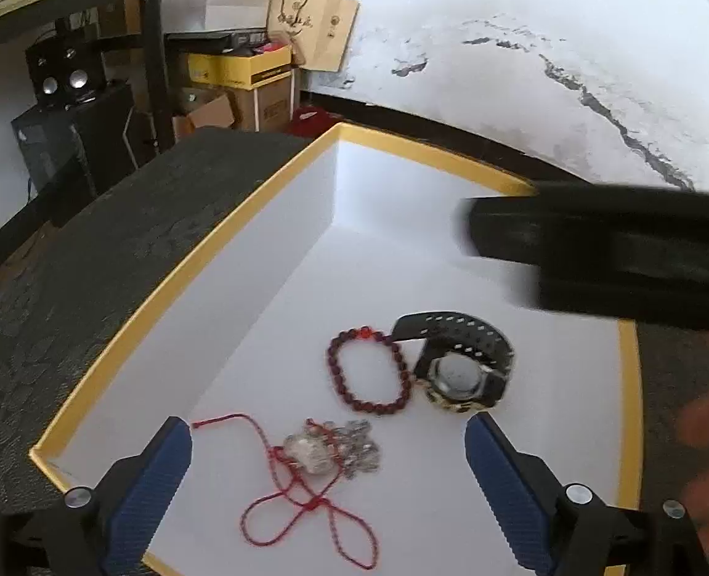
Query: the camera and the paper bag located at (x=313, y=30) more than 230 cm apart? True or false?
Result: False.
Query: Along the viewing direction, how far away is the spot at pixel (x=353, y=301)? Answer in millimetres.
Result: Maybe 297 mm.
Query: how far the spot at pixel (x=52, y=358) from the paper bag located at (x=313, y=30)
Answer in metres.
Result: My estimate is 1.402 m.
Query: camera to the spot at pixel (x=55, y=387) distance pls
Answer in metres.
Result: Looks like 0.211 m.
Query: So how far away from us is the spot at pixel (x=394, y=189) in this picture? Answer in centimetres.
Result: I'd estimate 30.9 cm.
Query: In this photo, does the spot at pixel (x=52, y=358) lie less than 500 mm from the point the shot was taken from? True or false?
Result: True.
